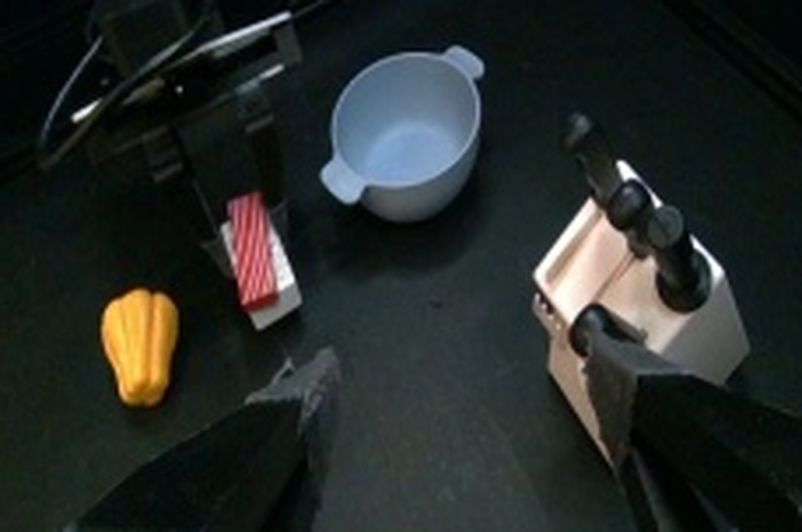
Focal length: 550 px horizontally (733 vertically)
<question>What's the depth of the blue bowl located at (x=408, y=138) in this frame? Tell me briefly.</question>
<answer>Around 20.5 inches.</answer>
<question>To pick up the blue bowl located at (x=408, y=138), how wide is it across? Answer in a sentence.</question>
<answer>I'd say 5.2 inches.</answer>
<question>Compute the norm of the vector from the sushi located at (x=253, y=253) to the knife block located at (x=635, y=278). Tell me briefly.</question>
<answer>Straight line: 11.1 inches.</answer>
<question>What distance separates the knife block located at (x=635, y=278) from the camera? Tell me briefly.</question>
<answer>12.5 inches from the camera.</answer>
